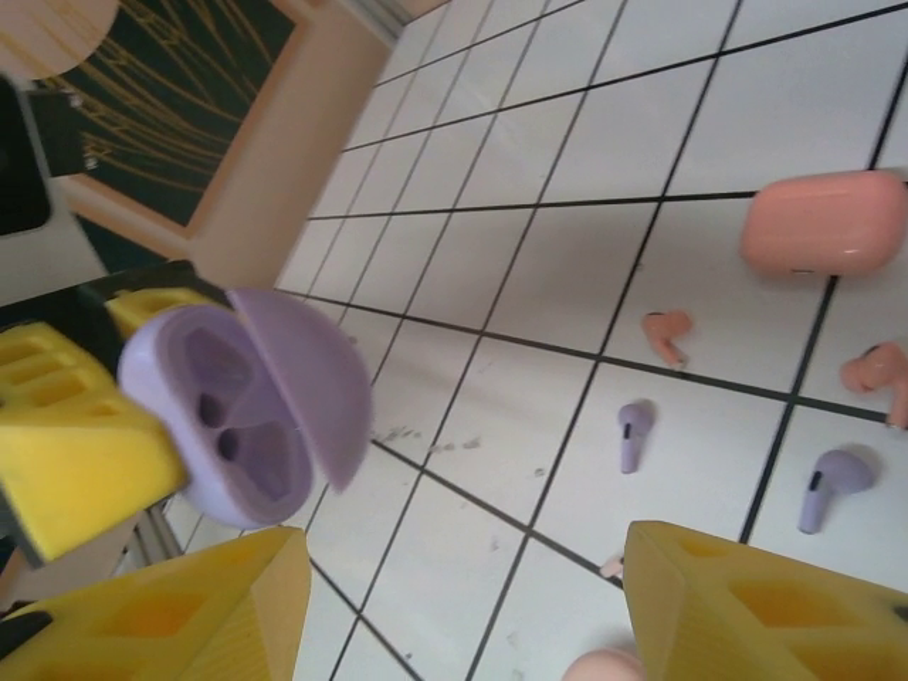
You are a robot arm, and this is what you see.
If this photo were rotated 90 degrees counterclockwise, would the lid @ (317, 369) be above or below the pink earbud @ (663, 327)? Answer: below
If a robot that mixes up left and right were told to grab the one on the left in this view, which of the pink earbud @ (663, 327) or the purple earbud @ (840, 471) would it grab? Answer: the purple earbud
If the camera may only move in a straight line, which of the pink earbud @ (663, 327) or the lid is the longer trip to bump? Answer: the pink earbud
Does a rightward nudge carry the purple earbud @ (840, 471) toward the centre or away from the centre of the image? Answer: away from the centre
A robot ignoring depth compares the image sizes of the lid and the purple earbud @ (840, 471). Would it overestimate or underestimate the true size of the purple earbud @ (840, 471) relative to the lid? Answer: underestimate
